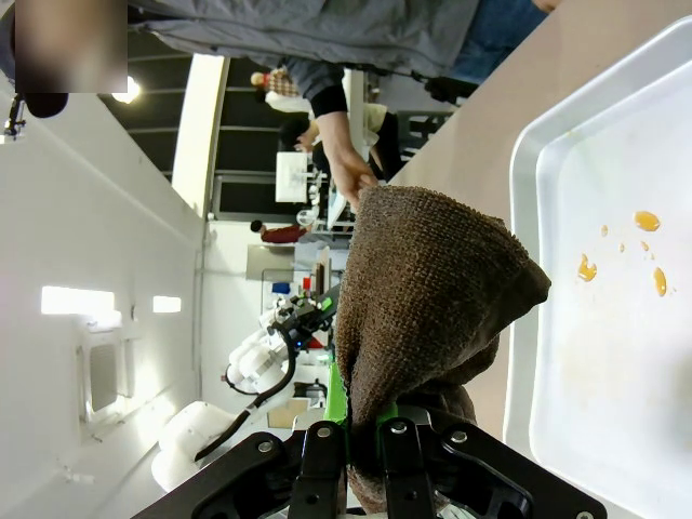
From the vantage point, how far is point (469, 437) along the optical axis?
0.311 feet

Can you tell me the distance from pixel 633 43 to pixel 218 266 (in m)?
5.931

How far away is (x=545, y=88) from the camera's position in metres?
0.356

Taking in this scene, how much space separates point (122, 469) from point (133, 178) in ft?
8.279

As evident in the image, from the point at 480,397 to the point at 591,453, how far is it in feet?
0.734

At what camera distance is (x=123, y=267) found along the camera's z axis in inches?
119.32

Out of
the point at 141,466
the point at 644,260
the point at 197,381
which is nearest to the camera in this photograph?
the point at 644,260

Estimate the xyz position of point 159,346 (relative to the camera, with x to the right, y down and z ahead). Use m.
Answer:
(-2.004, 0.857, 3.875)

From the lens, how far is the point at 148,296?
361.0cm

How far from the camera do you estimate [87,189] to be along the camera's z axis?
231.3 centimetres

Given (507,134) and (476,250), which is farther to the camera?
(507,134)

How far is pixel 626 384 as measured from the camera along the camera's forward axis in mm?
243

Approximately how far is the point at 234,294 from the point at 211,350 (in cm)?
91.6

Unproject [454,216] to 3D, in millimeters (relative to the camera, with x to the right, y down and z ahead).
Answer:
(30, -14, 106)

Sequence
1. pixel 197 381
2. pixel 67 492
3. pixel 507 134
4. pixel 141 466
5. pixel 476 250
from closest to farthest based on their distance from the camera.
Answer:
pixel 476 250, pixel 507 134, pixel 67 492, pixel 141 466, pixel 197 381

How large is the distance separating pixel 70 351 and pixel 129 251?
127.4cm

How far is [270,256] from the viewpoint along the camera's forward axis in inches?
229.23

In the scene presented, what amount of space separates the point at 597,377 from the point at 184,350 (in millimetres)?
5177

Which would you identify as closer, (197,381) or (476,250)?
(476,250)

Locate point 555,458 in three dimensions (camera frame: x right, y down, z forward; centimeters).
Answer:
(20.1, 18.5, 31.2)

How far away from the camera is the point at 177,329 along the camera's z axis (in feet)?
14.993

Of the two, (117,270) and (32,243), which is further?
(117,270)

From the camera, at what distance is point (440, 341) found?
0.347ft
